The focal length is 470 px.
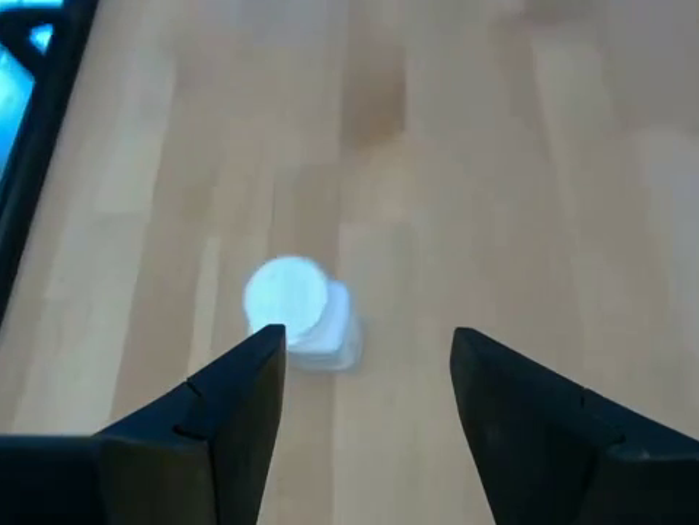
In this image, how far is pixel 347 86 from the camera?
0.364 m

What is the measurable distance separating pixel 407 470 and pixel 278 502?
73 mm

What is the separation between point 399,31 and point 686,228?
0.809 ft

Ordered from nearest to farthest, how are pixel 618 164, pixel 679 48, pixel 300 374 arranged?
pixel 300 374, pixel 618 164, pixel 679 48

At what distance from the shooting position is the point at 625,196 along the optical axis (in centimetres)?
29.9

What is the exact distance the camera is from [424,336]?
28.1 cm

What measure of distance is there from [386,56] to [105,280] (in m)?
0.270

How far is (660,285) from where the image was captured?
0.275 metres

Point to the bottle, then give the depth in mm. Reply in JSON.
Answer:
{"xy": [293, 309], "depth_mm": 210}

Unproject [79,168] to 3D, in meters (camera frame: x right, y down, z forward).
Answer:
(-0.218, -0.076, 0.368)

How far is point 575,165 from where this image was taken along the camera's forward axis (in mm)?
312

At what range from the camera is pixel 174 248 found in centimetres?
32.8

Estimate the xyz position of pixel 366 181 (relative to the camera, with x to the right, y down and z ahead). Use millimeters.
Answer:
(11, -56, 328)

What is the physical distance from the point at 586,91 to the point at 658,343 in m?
0.177

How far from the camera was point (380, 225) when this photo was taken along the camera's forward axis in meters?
0.314

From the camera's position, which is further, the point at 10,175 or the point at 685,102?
the point at 10,175

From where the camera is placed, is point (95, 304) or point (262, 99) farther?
point (262, 99)

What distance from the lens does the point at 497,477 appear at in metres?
0.084
